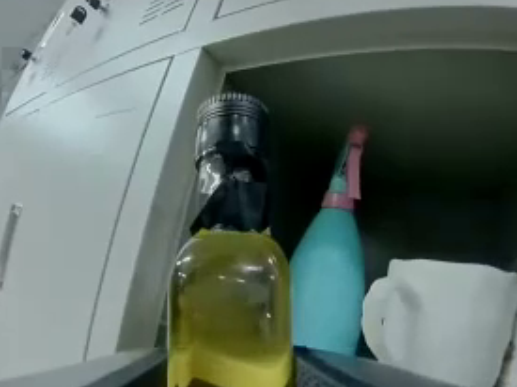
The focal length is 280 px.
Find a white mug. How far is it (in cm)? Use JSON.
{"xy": [448, 314], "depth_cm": 14.5}
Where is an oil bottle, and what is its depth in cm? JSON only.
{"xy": [232, 371], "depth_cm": 8.8}
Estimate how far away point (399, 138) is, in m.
0.24
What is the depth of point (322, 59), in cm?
17.4
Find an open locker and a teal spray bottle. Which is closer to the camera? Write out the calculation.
Open locker: pixel (427, 66), depth ≈ 15.3 cm
Teal spray bottle: pixel (328, 275), depth ≈ 22.9 cm
Depths: 15.3 < 22.9
Closer: open locker
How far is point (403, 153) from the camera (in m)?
0.26
